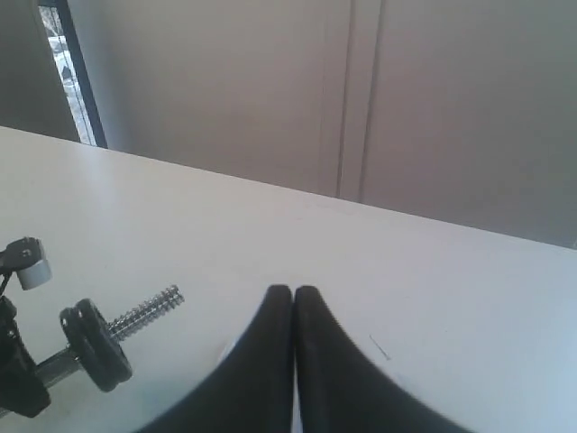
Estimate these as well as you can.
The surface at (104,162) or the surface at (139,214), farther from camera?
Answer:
the surface at (104,162)
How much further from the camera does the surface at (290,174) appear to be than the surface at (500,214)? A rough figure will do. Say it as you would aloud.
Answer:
twenty-two centimetres
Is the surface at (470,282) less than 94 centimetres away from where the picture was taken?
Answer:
yep
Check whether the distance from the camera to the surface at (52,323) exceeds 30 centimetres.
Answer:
yep
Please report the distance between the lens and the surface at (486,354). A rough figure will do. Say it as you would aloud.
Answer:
fifty-one centimetres
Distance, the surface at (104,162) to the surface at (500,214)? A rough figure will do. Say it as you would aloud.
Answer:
eighty-three centimetres
